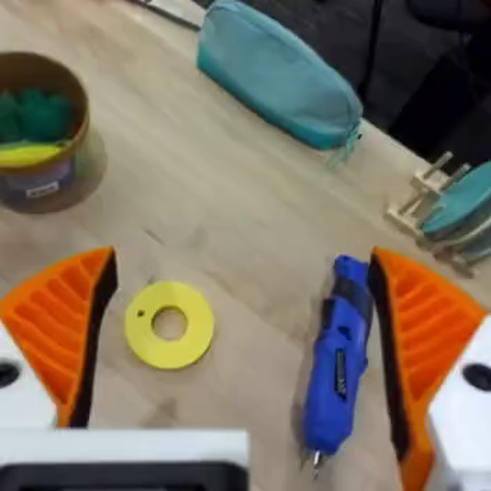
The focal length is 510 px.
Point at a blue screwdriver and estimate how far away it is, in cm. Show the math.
Pixel: (339, 346)
Endpoints: (312, 363), (363, 372)
Span in pixels = √((363 − 312)² + (372 − 363)²) = 52 px
True span ≈ 5.0 cm
Depth = focal length × true span ÷ span in pixels = 510 × 5.0 ÷ 52 = 49.0 cm
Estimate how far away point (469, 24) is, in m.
1.254
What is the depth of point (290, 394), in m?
0.518
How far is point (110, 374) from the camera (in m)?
0.494
